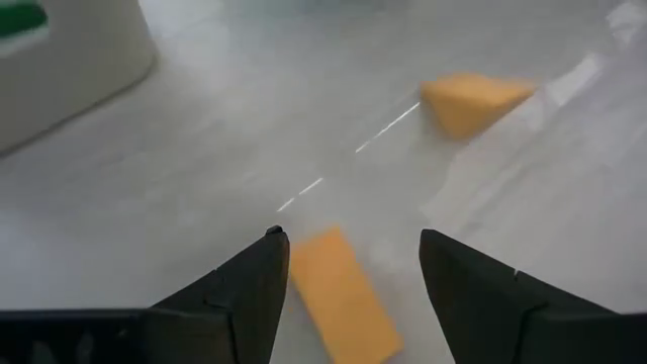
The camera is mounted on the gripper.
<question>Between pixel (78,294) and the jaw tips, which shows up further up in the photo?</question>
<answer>the jaw tips</answer>
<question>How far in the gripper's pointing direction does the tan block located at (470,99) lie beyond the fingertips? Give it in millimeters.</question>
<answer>102</answer>
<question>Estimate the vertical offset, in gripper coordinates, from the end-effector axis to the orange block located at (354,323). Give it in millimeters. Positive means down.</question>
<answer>54</answer>
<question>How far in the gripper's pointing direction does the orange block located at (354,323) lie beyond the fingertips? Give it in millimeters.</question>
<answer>22</answer>
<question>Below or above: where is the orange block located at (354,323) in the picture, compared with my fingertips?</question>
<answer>below</answer>
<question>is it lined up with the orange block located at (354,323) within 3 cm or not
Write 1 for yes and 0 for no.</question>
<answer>0</answer>
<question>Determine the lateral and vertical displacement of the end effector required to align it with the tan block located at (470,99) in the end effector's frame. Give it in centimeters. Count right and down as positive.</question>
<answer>(7.5, -3.7)</answer>
